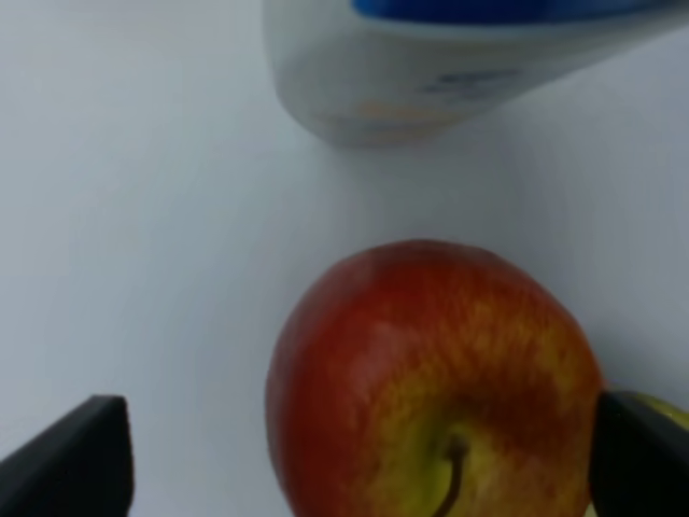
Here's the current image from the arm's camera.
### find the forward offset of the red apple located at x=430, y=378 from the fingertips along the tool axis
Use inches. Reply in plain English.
Around 0.3 inches forward.

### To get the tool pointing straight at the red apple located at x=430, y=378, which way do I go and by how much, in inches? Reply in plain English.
0.5 inches to the right and 0.2 inches up, then it's aligned.

